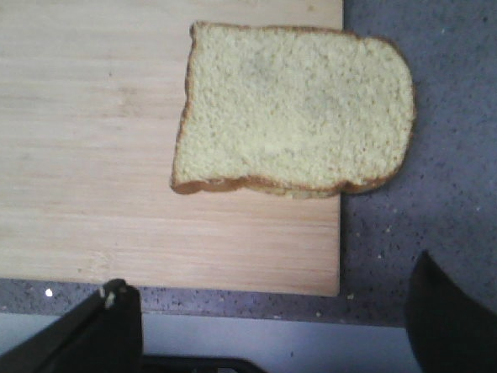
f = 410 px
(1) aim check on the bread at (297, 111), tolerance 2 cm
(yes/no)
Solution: no
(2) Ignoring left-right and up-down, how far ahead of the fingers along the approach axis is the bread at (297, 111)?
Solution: The forward distance from the fingertips along the tool axis to the bread at (297, 111) is 15 cm.
